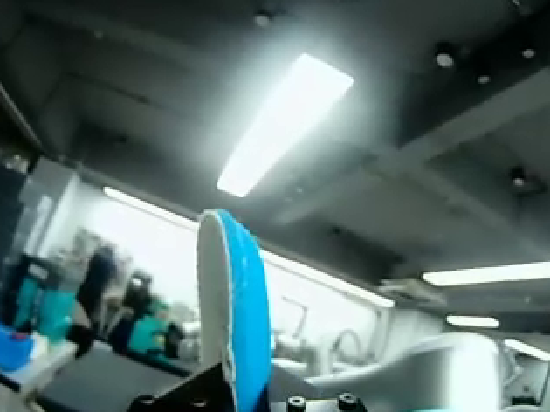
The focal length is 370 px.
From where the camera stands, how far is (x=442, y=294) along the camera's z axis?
4572 millimetres

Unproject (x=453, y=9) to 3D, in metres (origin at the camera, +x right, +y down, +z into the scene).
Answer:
(0.951, -1.044, 1.587)

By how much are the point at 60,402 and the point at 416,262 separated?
4343mm

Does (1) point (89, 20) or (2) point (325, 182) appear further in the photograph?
(2) point (325, 182)

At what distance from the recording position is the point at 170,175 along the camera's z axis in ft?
13.951

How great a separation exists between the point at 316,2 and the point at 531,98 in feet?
4.202

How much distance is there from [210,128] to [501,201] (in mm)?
2778

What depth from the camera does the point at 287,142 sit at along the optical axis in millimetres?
2436

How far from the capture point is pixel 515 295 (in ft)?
13.339

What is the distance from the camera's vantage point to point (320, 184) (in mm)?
3284

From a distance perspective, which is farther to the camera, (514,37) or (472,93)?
(472,93)

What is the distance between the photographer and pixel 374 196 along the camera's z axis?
3559 millimetres

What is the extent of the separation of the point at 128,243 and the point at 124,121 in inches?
57.21

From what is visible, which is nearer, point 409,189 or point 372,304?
point 409,189

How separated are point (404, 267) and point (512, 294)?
5.203 feet

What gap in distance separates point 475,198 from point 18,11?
4.287 meters

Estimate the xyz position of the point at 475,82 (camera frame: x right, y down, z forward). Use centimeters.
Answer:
(115.5, -71.7, 181.3)

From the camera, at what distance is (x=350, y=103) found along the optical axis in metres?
2.542

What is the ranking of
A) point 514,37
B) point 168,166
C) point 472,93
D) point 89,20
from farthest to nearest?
point 168,166
point 89,20
point 472,93
point 514,37

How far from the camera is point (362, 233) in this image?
4339 millimetres

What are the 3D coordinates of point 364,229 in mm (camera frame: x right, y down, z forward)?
(1050, 268, 4263)

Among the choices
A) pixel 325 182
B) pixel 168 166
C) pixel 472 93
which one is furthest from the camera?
pixel 168 166

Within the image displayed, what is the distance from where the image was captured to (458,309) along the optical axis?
16.214 ft
